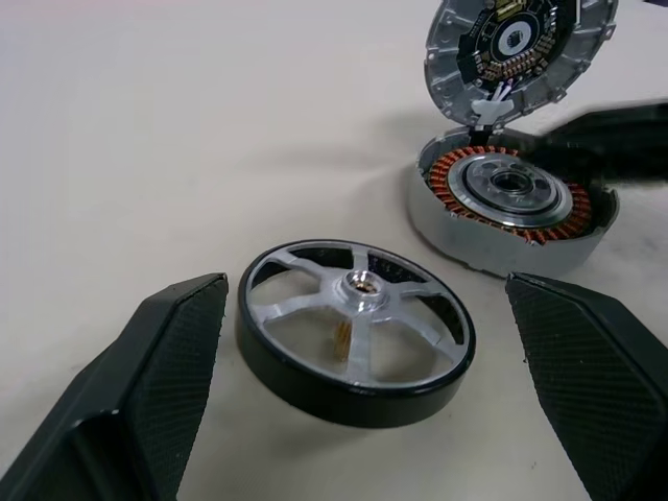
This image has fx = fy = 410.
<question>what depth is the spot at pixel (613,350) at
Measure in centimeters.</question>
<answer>6.6 centimeters</answer>
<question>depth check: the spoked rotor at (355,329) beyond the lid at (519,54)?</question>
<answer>no</answer>
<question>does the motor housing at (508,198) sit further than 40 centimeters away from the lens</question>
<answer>no</answer>
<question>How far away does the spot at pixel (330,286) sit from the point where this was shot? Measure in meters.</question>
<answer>0.143 meters</answer>
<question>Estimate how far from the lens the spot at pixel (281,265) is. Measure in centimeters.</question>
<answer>15.6 centimeters</answer>
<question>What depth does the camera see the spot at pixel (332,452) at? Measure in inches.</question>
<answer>4.7 inches</answer>
